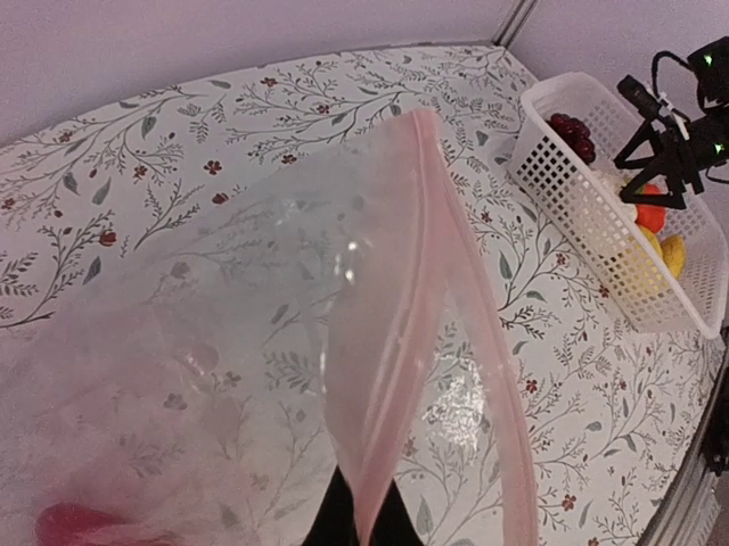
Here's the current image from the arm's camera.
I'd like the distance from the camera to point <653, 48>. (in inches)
About 17.7 in.

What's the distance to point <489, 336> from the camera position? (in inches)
Point <489, 336> sits about 12.9 in away.

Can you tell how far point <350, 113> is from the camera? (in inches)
I'd estimate 16.5 in.

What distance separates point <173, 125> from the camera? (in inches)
Its depth is about 13.7 in.

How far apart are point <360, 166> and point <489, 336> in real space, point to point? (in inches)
7.8 in

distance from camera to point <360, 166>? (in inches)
It's roughly 14.3 in from the lens.

